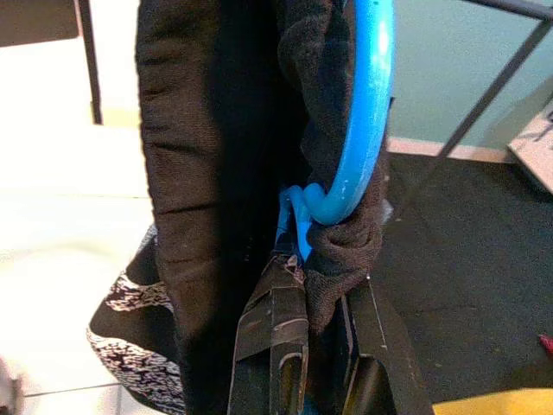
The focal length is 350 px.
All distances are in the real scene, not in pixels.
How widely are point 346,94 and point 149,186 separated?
0.226 ft

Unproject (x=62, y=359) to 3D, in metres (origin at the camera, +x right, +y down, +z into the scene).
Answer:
(-0.474, 0.346, 0.739)

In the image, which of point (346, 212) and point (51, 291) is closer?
point (346, 212)

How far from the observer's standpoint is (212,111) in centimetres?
11.6

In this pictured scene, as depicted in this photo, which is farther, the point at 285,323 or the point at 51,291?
the point at 51,291

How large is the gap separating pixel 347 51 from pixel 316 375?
2.62 inches

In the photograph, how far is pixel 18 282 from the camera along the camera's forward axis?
815mm

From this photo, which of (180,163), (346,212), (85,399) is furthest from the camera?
(85,399)

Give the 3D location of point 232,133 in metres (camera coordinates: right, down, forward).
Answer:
(-0.017, -0.023, 0.120)

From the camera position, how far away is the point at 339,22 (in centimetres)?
6.5

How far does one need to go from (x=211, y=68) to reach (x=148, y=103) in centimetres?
2.4

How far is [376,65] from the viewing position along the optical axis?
0.062 metres

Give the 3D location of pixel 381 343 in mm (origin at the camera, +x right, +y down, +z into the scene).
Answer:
(19, 27, 65)

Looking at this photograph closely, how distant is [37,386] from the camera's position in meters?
0.699

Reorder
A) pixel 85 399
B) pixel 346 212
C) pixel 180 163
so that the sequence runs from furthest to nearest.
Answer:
pixel 85 399 > pixel 180 163 > pixel 346 212

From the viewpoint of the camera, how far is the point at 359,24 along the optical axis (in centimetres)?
6.3

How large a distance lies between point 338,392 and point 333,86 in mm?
61

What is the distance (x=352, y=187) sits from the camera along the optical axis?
0.201 feet

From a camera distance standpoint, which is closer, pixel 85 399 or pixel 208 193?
pixel 208 193

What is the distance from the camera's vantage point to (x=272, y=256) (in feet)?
0.274

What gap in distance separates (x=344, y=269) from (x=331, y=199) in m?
0.016

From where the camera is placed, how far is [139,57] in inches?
4.21
